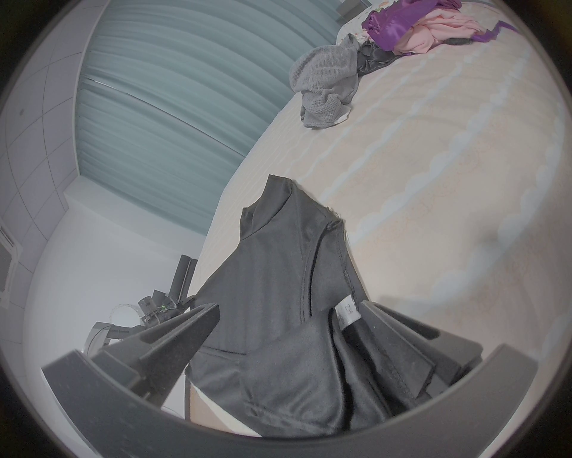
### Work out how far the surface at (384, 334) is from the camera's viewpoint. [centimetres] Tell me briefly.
I'd say 6.1 centimetres.

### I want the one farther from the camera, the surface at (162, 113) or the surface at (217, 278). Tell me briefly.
Farther: the surface at (162, 113)

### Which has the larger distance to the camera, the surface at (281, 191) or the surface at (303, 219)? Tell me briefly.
I think the surface at (281, 191).

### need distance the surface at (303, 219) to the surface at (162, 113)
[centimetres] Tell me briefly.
That's roughly 184.9 centimetres.

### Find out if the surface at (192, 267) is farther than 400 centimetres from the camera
no

